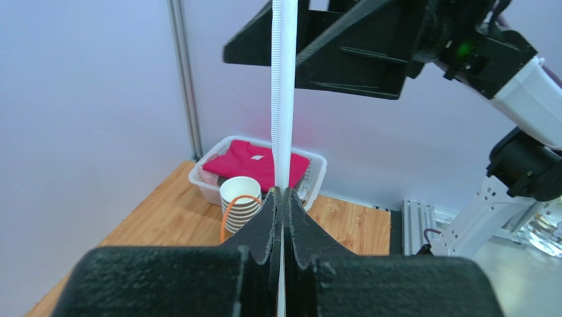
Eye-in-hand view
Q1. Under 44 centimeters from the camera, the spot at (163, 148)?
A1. No.

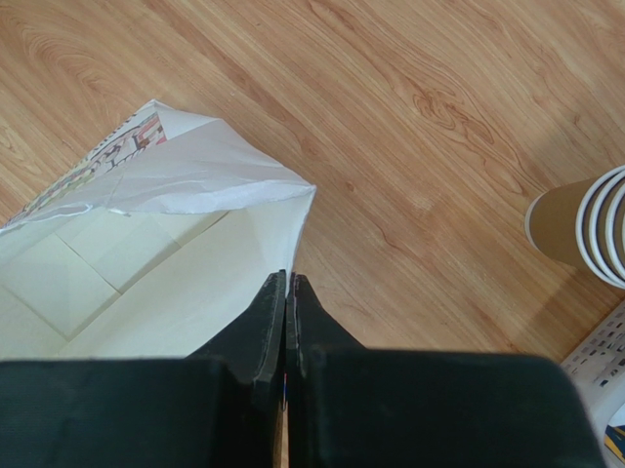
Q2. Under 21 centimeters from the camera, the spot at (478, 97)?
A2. No.

